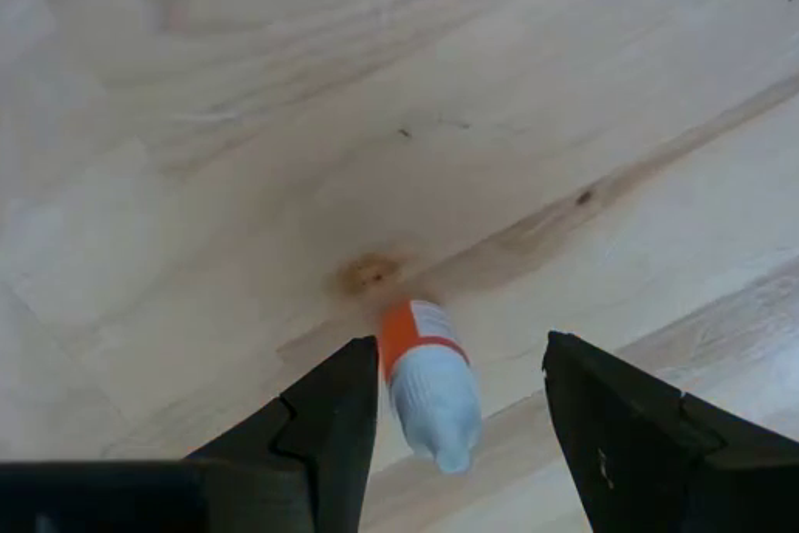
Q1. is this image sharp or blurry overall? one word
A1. Blurry

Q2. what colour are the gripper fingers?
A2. The gripper fingers are black.

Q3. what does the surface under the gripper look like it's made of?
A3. It looks like light wood with visible grain and knots.

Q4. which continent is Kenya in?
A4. Kenya is in Africa.

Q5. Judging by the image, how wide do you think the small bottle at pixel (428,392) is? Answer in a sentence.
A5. The real-world width of the small bottle at pixel (428,392) is close to 1.8 cm.

